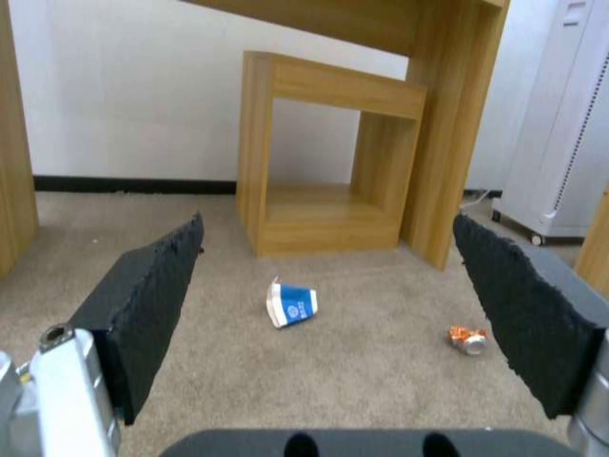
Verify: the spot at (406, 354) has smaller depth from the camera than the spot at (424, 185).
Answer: Yes.
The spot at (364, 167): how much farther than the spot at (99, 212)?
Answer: About 0.298 meters.
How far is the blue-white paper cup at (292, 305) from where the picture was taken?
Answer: About 0.757 meters.
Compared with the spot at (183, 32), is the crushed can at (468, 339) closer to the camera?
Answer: Yes.
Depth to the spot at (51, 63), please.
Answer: About 1.029 meters.
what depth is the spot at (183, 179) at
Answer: About 1.302 meters.
